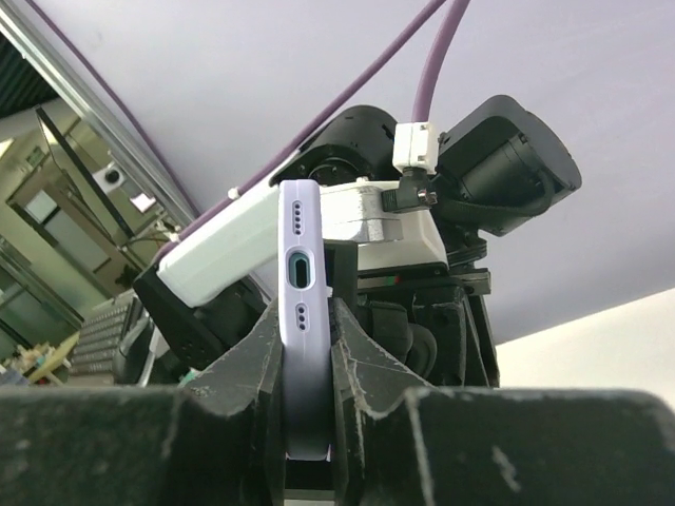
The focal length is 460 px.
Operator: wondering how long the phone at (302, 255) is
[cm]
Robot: Best guess, 6.9 cm.
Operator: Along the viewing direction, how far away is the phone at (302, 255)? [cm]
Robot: I'd say 11.4 cm.
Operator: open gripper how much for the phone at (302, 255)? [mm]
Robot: Just about 11 mm.
